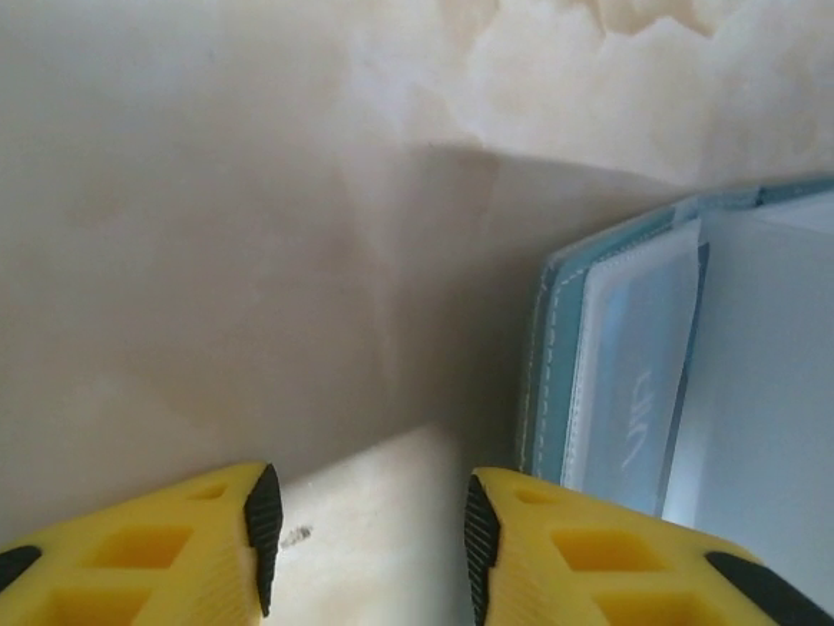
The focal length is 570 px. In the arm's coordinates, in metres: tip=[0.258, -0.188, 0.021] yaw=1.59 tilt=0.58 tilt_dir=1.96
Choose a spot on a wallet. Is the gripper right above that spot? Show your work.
Wallet: pixel (722, 376)
Where the gripper would land: (346, 467)
Offset right in the image: about 0.079 m
Offset up in the image: about 0.008 m
Image right, in the arm's axes = (cos(yaw), sin(yaw)) = (cos(1.59), sin(1.59)) = (-0.019, 1.000)
Image up, in the arm's axes = (-sin(yaw), cos(yaw)) = (-1.000, -0.019)
Move = offset right * image right + offset up * image up = 0.079 * (-0.019, 1.000) + 0.008 * (-1.000, -0.019) = (-0.010, 0.079) m
Target = tip + move = (0.258, -0.188) + (-0.010, 0.079) = (0.248, -0.109) m
Distance to move = sqrt((-0.010)^2 + 0.079^2) = 0.080 m
Lined up (within 0.02 m)? 0.080 >= 0.02, so no
